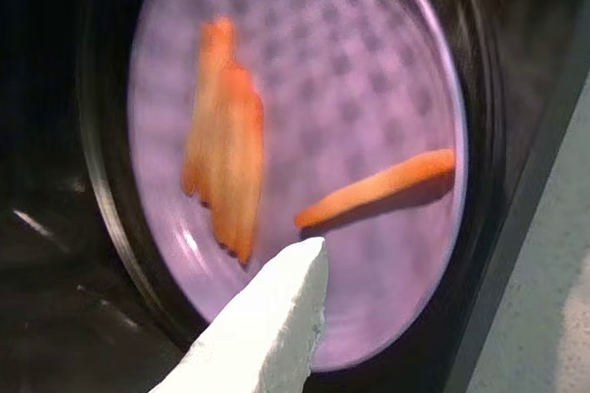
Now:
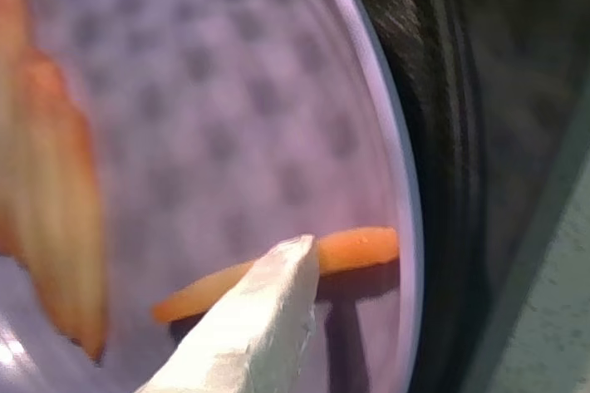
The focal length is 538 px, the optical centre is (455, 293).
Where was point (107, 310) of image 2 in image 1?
[255, 223]
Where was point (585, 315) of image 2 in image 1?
[573, 232]
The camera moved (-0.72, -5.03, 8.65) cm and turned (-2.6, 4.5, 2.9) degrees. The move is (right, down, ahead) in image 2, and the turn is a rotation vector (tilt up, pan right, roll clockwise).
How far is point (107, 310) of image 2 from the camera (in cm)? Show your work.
Match in image 1: (255, 223)
Lens distortion: small
Corrected for the turn = (255, 223) rotated by (2.6, -4.5, -2.9) degrees = (200, 207)
Disparity in y = 207 - 310 = -103 px
Pixels from centre = 207 - 293 = -86 px
Depth = (focal length * move down - pixels from centre * move ahead) / disparity = (538 * (-5.03) - (-86) * 8.65) / (-103) = (-2706.14 - (-743.9)) / (-103) = -1962.24 / (-103) = 19.1 cm
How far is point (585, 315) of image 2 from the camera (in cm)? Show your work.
Match in image 1: (573, 232)
Lens distortion: small
Corrected for the turn = (573, 232) rotated by (2.6, -4.5, -2.9) degrees = (526, 203)
Disparity in y = 203 - 315 = -112 px
Pixels from centre = 203 - 293 = -90 px
Depth = (focal length * move down - pixels from centre * move ahead) / disparity = (538 * (-5.03) - (-90) * 8.65) / (-112) = (-2706.14 - (-778.5)) / (-112) = -1927.64 / (-112) = 17.2 cm
